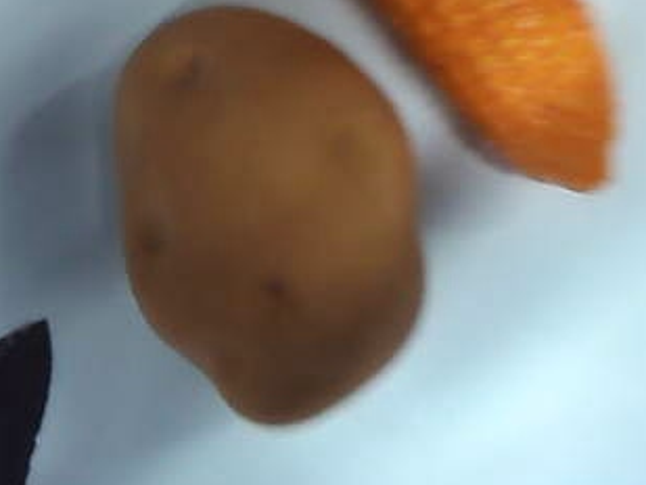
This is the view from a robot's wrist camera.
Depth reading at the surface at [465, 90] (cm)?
The camera is 21.1 cm from the surface at [465, 90].

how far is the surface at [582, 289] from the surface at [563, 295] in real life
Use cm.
They're about 0.5 cm apart.

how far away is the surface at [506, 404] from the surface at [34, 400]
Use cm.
My estimate is 16.7 cm.

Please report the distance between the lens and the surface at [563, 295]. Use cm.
The camera is 25.0 cm from the surface at [563, 295].

